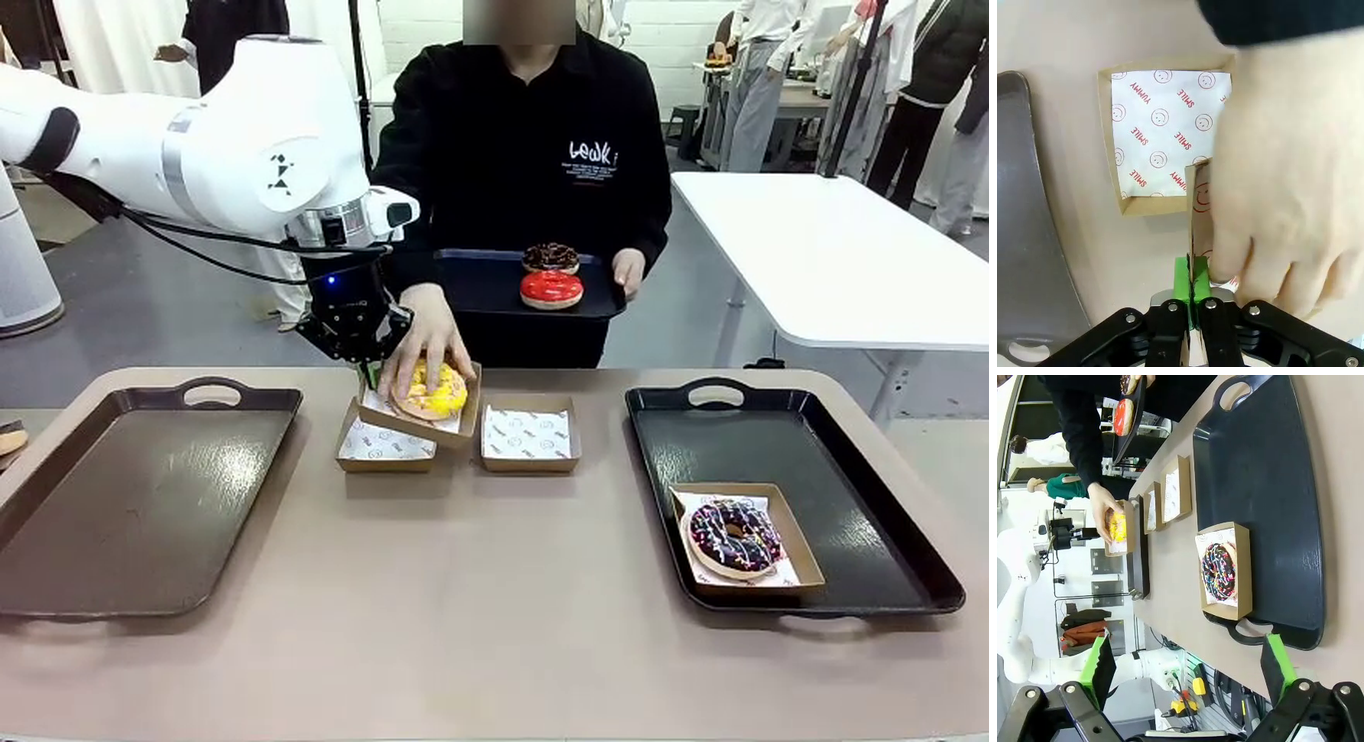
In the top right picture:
lens-to-box wall near (1200, 206) distance: 138 mm.
dist the surface at (1196, 277) to the box wall near (1200, 206): 36 mm.
camera-nearest of the surface at (1199, 151) and the surface at (1281, 206): The surface at (1281, 206).
estimated 3D distance, the surface at (1281, 206) to the surface at (1205, 91): 192 mm.
